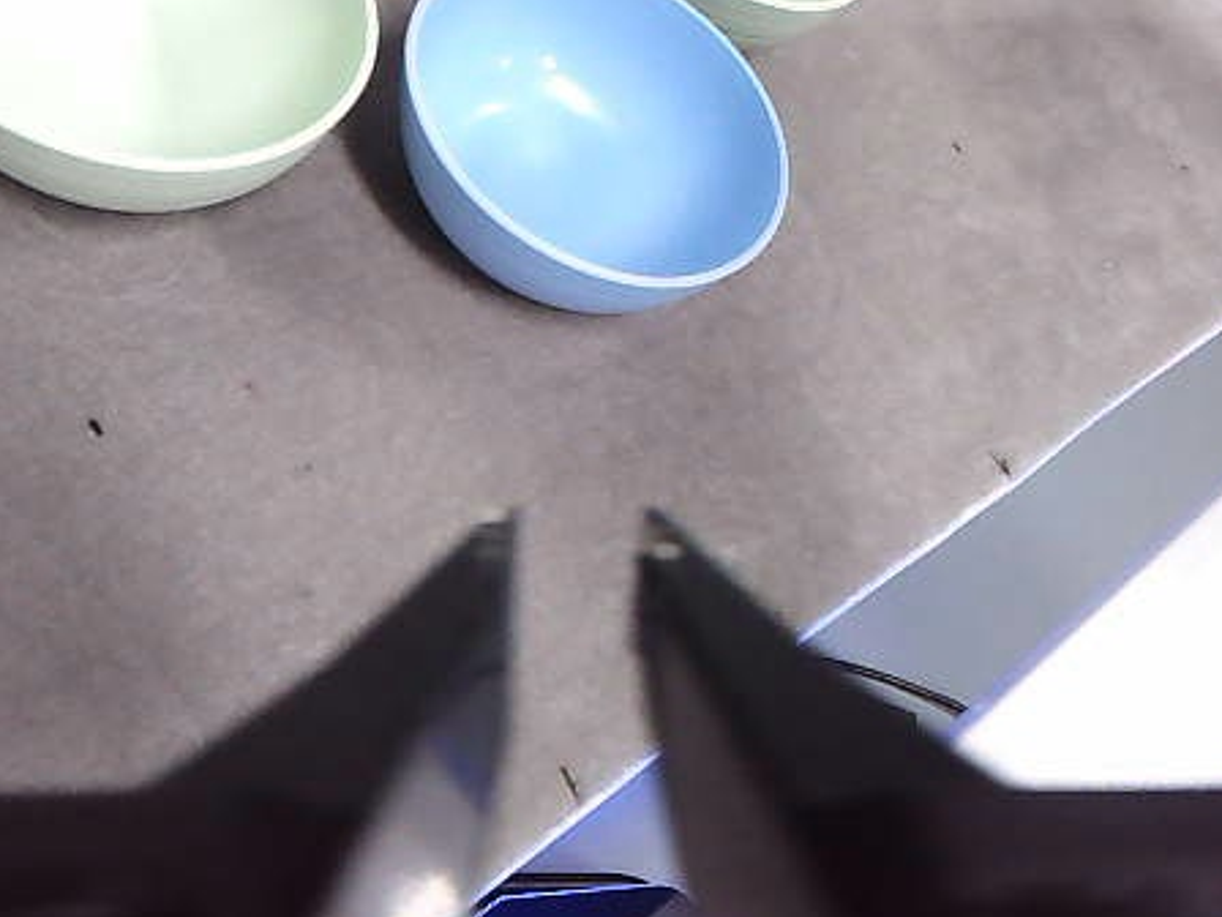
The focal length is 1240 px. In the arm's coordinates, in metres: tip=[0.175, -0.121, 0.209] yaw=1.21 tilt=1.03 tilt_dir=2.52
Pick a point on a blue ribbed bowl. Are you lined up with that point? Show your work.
Blue ribbed bowl: pixel (593, 121)
Spot straight below the gripper: (236, 900)
Error right in the picture ≈ 0.089 m
Error up in the picture ≈ 0.268 m
Picture right, in the arm's axes = (cos(yaw), sin(yaw)) = (cos(1.21), sin(1.21)) = (0.353, 0.936)
Picture up, in the arm's axes = (-sin(yaw), cos(yaw)) = (-0.936, 0.353)
Move = error right × picture right + error up × picture up = 0.089 × (0.353, 0.936) + 0.268 × (-0.936, 0.353) = (-0.219, 0.178) m
Target = tip + move = (0.175, -0.121) + (-0.219, 0.178) = (-0.044, 0.057) m
Length of the move = √((-0.219)² + 0.178²) = 0.282 m
Lined up (within 0.02 m)? 0.282 ≥ 0.02, so no
